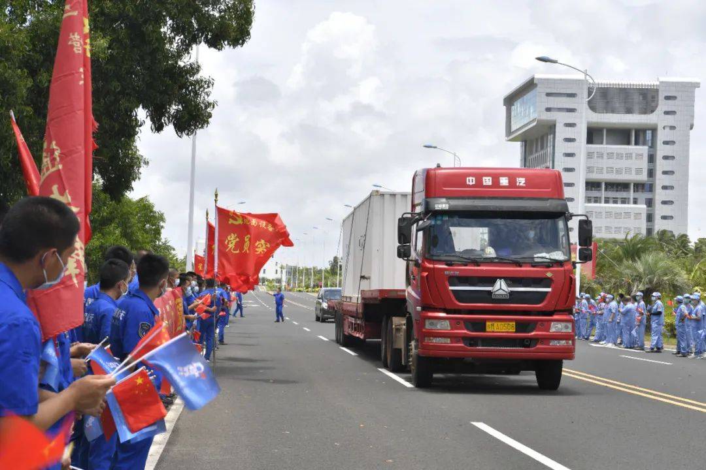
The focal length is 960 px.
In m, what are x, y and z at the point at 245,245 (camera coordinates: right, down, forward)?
(-2.16, 0.20, 19.25)

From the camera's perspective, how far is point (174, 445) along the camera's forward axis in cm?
927

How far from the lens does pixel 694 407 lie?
12.8m

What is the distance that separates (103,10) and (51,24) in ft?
3.34

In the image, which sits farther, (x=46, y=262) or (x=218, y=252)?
(x=218, y=252)

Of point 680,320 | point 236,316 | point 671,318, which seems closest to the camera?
point 680,320

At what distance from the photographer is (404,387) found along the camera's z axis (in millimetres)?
14891

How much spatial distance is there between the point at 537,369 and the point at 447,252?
2561 millimetres

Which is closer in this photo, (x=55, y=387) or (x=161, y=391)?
(x=55, y=387)

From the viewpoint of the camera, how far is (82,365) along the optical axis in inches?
177

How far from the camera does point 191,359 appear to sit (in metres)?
3.76

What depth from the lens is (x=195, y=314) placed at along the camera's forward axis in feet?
49.3

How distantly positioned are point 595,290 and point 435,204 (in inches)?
1670

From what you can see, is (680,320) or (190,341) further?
(680,320)

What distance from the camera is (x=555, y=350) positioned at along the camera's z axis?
13977mm

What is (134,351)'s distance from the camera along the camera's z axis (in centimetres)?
396

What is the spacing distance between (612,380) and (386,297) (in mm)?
4275

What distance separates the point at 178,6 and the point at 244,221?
15.7ft

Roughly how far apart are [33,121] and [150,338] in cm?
1153

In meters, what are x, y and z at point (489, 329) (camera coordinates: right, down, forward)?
(1.99, 1.39, 13.95)

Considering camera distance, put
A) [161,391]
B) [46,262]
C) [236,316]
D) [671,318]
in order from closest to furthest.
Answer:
[46,262]
[161,391]
[671,318]
[236,316]

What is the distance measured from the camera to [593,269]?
4775cm

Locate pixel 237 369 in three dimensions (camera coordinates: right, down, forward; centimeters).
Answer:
(-219, 256, 1819)
